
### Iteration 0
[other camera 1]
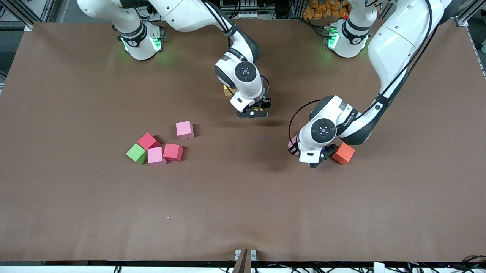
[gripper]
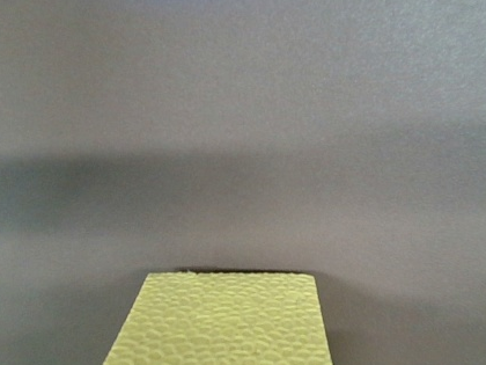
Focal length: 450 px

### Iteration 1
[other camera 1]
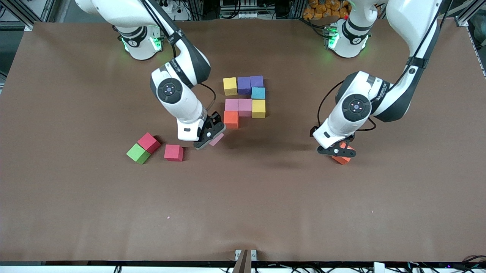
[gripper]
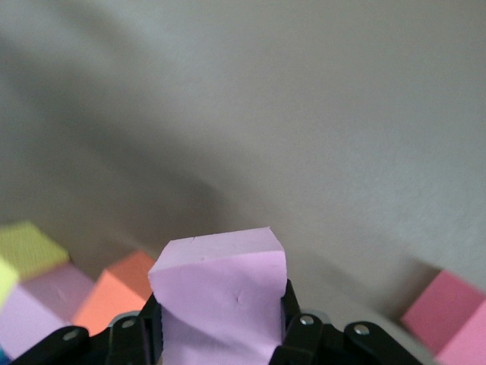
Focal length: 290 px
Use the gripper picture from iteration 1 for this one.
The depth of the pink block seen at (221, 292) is 126 mm.
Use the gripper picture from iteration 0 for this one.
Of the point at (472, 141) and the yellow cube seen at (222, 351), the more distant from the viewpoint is the point at (472, 141).
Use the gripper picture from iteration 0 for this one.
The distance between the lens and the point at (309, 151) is 159 mm.
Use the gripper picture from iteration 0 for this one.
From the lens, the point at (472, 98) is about 147 mm away.
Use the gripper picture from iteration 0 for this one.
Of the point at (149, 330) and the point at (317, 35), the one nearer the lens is the point at (149, 330).
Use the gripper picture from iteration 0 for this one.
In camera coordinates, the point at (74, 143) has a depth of 173 mm.
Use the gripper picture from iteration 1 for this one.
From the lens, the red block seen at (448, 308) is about 234 mm away.
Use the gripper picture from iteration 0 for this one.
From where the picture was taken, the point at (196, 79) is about 160 mm away.
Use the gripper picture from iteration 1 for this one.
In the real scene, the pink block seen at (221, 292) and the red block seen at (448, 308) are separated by 211 mm, point to point.
